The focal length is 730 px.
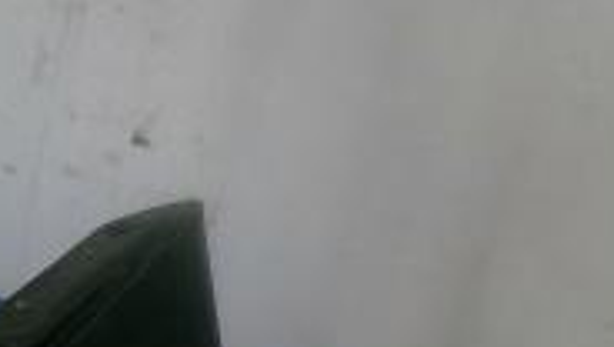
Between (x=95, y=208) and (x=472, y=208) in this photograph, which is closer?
(x=472, y=208)

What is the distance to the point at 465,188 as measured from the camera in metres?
0.271

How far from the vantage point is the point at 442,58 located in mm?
271

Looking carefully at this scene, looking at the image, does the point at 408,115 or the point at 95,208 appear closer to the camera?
the point at 408,115

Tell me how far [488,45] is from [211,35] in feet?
0.352

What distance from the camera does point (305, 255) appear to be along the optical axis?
0.290 m

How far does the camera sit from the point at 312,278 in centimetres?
29.0

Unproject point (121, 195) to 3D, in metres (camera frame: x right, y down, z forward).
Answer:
(-0.072, 0.009, 0.311)

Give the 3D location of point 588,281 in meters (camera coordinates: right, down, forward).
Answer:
(0.106, 0.041, 0.258)

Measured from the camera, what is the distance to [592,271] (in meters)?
0.258

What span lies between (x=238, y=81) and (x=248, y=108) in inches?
0.43

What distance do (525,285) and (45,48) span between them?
212mm

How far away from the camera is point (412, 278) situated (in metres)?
0.278

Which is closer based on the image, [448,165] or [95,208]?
[448,165]

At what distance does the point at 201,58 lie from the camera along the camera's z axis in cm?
29.8

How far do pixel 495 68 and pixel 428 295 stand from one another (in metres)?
0.090

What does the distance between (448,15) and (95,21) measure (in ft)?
0.458

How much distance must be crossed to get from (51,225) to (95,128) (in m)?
0.044

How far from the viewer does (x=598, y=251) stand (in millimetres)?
257

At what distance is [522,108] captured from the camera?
263mm

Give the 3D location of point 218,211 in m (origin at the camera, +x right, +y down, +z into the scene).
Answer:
(-0.033, 0.016, 0.299)
